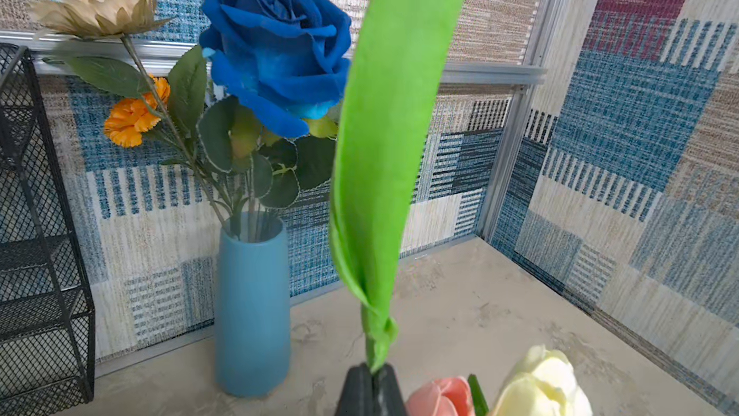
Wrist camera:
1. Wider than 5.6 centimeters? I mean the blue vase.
yes
